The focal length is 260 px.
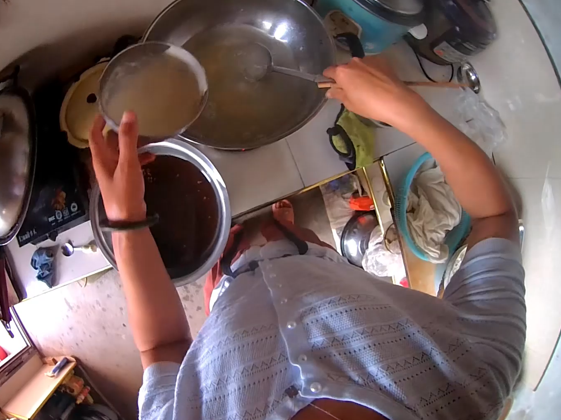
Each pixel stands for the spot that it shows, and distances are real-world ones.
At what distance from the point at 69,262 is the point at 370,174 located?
1166 millimetres

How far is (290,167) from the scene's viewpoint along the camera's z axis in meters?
0.59

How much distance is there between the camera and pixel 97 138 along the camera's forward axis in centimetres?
22.4

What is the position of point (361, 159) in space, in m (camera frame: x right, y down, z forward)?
(0.195, -0.119, 0.583)

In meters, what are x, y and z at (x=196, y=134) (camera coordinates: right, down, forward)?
(-0.153, -0.139, 0.435)

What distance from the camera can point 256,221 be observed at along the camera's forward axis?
4.581 feet

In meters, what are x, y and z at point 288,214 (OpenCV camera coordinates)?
(0.043, 0.027, 1.431)

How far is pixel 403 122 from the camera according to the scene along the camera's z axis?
0.25 meters

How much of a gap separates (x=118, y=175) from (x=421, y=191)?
64.6 cm

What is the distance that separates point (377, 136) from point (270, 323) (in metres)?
0.53

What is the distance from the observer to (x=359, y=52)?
361 mm

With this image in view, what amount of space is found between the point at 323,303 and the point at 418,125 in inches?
8.59

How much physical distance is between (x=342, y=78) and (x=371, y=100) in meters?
0.05

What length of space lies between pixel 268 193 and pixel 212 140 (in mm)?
192

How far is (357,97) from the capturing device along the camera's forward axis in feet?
0.91

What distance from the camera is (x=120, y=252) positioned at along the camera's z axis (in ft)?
0.77

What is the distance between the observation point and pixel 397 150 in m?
0.63

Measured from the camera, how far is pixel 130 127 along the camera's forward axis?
206mm
